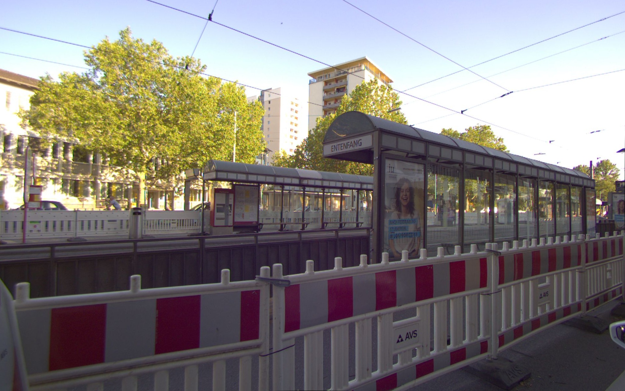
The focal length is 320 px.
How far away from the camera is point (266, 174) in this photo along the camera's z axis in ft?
45.5

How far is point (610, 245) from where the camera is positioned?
4.92 meters

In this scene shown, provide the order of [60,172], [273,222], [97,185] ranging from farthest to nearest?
[97,185], [60,172], [273,222]

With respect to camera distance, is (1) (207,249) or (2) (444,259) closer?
(2) (444,259)

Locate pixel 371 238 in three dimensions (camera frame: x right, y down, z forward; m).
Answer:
(1.00, 0.68, 5.62)

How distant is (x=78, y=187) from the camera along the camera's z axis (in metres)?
35.3

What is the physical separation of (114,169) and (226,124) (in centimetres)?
1179

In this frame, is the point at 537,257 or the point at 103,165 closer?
the point at 537,257

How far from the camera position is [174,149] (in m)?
32.2

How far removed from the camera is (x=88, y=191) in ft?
118

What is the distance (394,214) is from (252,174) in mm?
8669

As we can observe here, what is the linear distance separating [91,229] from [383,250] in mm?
11174

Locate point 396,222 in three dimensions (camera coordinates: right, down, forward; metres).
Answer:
(1.51, 0.43, 5.93)

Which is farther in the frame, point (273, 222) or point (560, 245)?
point (273, 222)

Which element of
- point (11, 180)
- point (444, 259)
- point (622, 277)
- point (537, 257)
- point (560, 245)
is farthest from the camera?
point (11, 180)

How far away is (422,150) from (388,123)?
0.93 meters

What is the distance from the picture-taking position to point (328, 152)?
6710 millimetres

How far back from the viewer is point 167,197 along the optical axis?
44.5 m

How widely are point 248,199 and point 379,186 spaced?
10.3 metres

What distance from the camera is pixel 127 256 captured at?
860cm

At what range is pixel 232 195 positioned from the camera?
46.2ft

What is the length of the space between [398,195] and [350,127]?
1.56 metres

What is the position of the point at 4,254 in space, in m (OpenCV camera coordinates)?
(-8.22, 1.45, 8.49)
